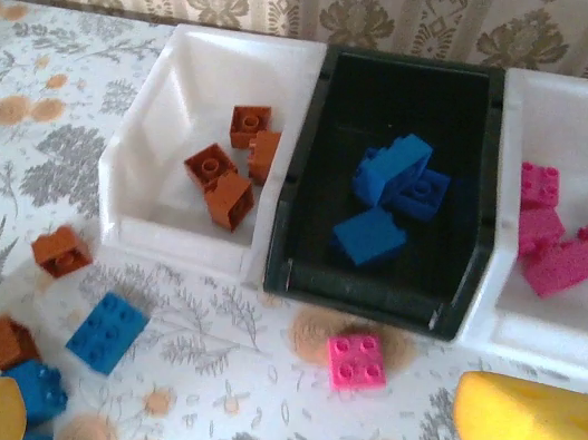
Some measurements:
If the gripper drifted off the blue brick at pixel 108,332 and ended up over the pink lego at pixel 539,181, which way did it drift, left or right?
Right.
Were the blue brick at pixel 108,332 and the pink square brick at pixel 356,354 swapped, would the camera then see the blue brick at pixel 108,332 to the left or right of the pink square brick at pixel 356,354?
Right.
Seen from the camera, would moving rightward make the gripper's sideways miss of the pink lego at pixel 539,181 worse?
No.
